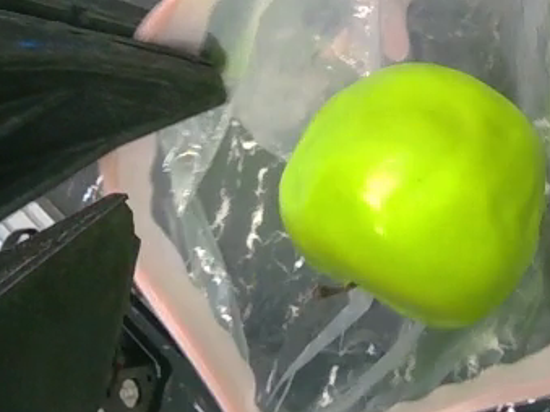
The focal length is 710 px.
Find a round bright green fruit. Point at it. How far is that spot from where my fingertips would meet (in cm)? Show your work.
Where the fingertips would meet: at (336, 207), depth: about 14.9 cm
Round bright green fruit: at (412, 179), depth: about 17.8 cm
Ahead = object depth - fingertip depth = 17.8 - 14.9 = 2.9 cm
Right of the fingertips: about 1.9 cm
Down from the fingertips: about -0.3 cm
Distance = sqrt(ahead^2 + right^2 + down^2) = sqrt(2.9^2 + 1.9^2 + (-0.3)^2) = 3.5 cm
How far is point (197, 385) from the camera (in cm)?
47.0
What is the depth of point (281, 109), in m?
0.187
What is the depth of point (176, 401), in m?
0.483
